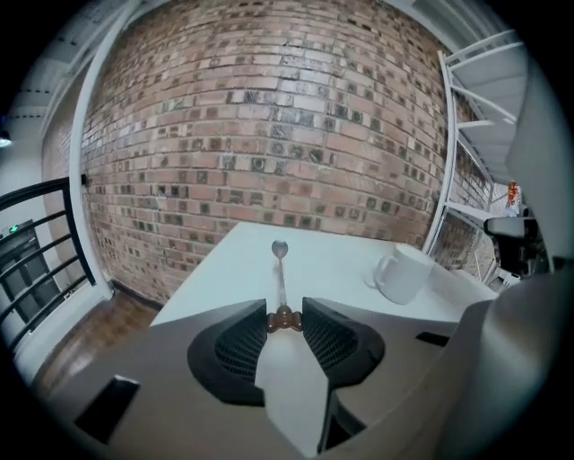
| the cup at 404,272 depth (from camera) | 7 inches. |
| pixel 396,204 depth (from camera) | 20 inches. |
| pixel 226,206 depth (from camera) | 19 inches. |
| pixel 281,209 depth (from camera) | 20 inches. |
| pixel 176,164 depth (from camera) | 17 inches. |
